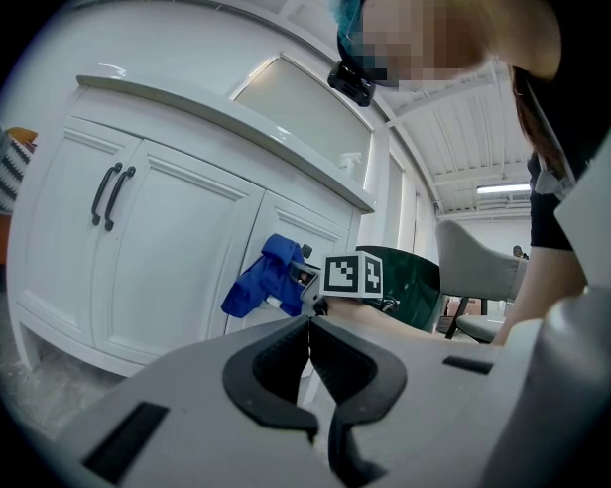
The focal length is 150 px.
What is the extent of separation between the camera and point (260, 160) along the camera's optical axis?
31.9 cm

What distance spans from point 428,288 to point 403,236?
186.9cm

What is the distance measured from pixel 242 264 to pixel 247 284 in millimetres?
48

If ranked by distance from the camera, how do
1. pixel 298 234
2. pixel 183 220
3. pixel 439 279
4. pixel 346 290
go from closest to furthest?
1. pixel 346 290
2. pixel 183 220
3. pixel 298 234
4. pixel 439 279

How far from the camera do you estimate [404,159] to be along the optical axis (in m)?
2.016

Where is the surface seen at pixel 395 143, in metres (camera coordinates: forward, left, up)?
(1.831, -1.360, 1.551)

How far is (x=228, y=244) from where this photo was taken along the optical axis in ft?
0.954

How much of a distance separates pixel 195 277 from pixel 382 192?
5.827ft

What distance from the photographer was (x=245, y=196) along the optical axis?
12.02 inches

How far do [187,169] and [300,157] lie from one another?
24.8 centimetres

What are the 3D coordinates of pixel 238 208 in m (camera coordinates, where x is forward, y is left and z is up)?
(0.299, 0.142, 0.075)

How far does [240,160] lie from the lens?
295mm

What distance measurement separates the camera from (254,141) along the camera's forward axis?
11.88 inches

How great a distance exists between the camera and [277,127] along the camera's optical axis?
0.293 metres

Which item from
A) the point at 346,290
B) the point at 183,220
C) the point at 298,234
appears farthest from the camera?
the point at 298,234

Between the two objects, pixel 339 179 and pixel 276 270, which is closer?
pixel 276 270

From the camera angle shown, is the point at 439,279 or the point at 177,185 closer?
the point at 177,185

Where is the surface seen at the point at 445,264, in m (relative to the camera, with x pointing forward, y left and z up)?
(0.480, -0.582, -0.083)

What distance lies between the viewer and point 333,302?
0.803 feet

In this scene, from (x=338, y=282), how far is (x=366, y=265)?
0.050 meters

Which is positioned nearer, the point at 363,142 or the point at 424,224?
the point at 363,142

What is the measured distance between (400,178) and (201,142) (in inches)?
106.03

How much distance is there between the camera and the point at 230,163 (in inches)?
11.19
